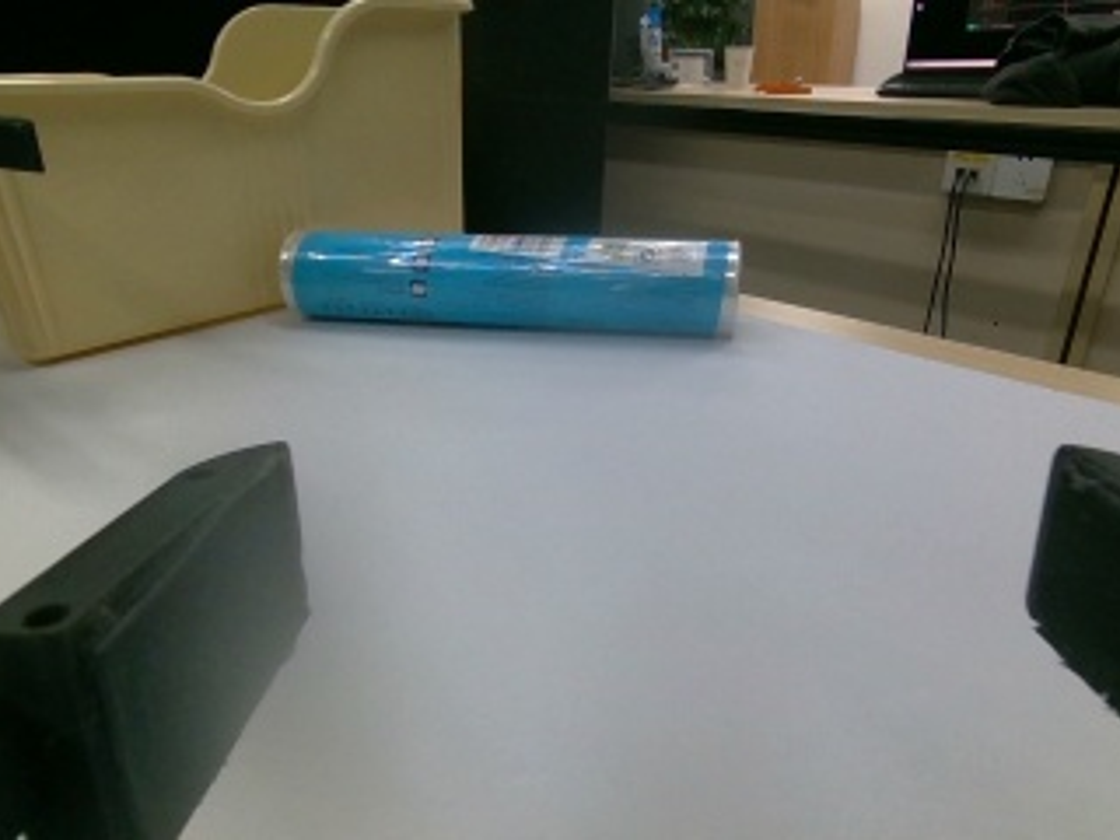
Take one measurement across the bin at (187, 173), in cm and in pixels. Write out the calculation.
True size ~ 15.0 cm
Edges: (169, 80), (214, 320)
Apparent size = sqrt((214 - 169)**2 + (320 - 80)**2) = 244 px
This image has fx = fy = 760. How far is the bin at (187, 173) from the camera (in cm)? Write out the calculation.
Depth = focal length * true size / apparent size = 760 * 15.0 / 244 = 46.7 cm
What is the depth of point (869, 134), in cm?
149.5
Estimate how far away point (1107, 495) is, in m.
0.069
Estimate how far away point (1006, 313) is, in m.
1.479
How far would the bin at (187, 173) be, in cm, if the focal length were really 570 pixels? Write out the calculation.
Depth = focal length * true size / apparent size = 570 * 15.0 / 244 = 35.0 cm
